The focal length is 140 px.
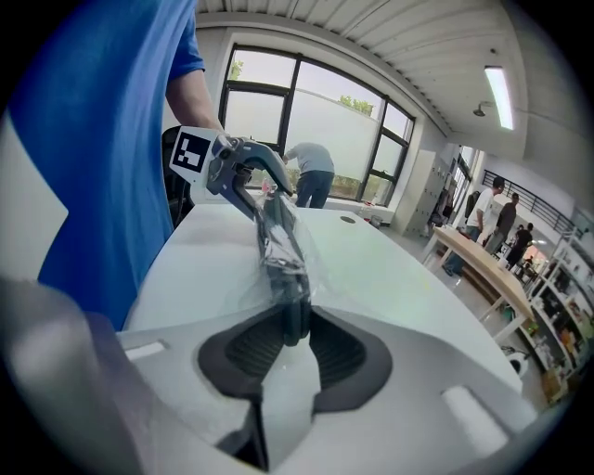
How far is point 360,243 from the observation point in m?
0.343

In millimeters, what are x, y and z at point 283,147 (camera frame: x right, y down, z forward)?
(-203, -1265, 1749)

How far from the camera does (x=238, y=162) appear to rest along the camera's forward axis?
7.59 inches

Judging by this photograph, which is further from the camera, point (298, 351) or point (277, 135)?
point (277, 135)

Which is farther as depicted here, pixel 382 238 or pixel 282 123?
pixel 282 123

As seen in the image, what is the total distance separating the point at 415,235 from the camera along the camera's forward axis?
2729 mm

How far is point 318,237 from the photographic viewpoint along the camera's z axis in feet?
1.076

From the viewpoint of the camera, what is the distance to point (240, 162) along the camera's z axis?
191mm

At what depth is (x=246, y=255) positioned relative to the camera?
23.2cm

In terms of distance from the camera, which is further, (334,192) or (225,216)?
(334,192)

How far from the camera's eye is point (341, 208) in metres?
2.343

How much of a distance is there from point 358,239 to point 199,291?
36.4 cm

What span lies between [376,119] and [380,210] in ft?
5.707

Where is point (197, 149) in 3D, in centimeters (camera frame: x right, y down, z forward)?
(-15.9, -13.9, 17.0)

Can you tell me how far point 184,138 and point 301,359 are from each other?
0.340 meters

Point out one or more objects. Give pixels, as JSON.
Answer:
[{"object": "bagged footwear", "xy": [277, 245]}]

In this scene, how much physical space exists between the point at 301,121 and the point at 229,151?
221.9cm

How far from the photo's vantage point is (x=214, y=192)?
0.214 m
